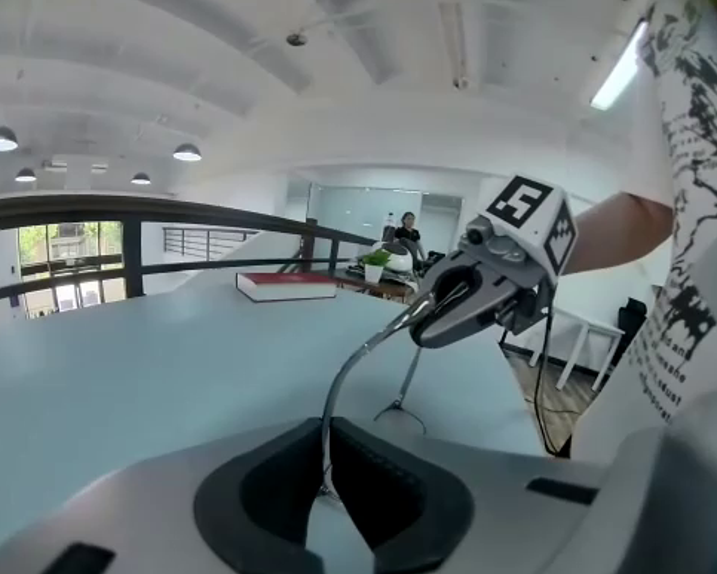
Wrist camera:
<question>For the point at 361,146 and the point at 279,315, whose distance to the camera is larger?
(1) the point at 279,315
(2) the point at 361,146</question>
<answer>2</answer>
<question>Out of the point at 401,154 and the point at 230,183, which one is the farther away?
(1) the point at 401,154
(2) the point at 230,183</question>
<answer>2</answer>
<question>Estimate the camera's range to the point at 269,402.
(1) 10 centimeters
(2) 45 centimeters
(3) 21 centimeters</question>
<answer>3</answer>
